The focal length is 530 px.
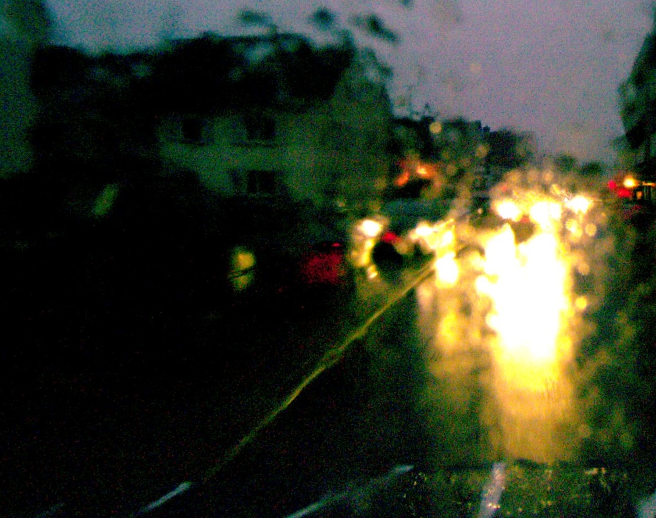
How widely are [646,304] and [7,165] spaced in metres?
11.3

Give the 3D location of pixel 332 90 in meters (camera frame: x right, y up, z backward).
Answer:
(0.19, 7.61, -24.58)

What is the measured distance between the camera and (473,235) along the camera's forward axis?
2133 centimetres

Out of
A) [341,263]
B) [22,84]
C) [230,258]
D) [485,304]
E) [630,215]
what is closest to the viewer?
[230,258]

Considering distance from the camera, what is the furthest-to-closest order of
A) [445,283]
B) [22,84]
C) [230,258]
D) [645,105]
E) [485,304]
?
[645,105] → [22,84] → [445,283] → [485,304] → [230,258]

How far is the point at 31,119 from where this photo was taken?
11.9m

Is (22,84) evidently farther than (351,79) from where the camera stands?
No

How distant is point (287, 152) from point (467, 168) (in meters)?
25.3

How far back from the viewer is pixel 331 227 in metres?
6.98

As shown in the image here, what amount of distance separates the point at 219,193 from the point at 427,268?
666 inches

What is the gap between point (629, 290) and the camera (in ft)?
27.3

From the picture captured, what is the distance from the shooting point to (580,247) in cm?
1543

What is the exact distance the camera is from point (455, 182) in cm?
4703

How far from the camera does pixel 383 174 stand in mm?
31915

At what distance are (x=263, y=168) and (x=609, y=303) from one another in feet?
67.5

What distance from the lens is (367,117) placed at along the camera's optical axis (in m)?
29.7

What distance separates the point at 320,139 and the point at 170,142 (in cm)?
739

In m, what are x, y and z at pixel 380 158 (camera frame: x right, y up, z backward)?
(2.99, 5.84, -31.41)

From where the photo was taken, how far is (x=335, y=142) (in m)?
27.7

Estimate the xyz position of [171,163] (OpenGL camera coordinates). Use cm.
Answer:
(-699, 461, -2843)

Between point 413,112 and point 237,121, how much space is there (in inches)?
323

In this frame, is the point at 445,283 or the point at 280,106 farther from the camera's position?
the point at 280,106
